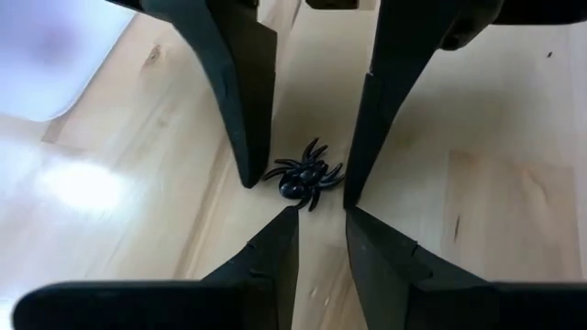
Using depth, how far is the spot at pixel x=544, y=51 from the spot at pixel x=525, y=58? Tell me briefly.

Roughly 0.9 cm in a straight line.

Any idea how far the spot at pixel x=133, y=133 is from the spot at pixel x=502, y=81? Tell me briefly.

Just about 18.2 cm.

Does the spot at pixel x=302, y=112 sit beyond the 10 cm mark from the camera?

yep

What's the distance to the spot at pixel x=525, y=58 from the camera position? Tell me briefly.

Looks like 13.2 cm.

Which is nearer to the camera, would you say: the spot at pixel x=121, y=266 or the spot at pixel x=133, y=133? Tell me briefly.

I'd say the spot at pixel x=121, y=266.

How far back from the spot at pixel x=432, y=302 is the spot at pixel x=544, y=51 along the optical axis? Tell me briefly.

by 7.9 cm

